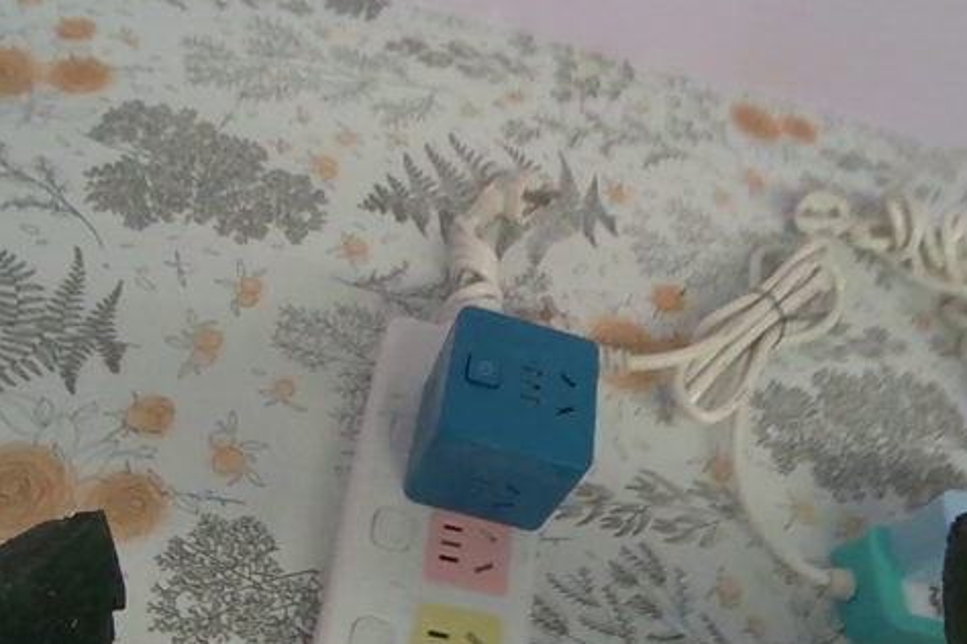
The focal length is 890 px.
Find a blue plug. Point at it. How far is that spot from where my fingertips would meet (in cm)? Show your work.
Where the fingertips would meet: pixel (524, 561), depth ≈ 9.5 cm
Blue plug: pixel (500, 457), depth ≈ 31.9 cm
Ahead = object depth − fingertip depth = 31.9 − 9.5 = 22.4 cm
Right of the fingertips ≈ -0.4 cm
Down from the fingertips ≈ 4.3 cm
Straight-line distance = √(ahead² + right² + down²) = √(22.4² + (-0.4)² + 4.3²) = 22.8 cm
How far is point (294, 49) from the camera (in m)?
0.549
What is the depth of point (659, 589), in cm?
39.6
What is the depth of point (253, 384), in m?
0.397
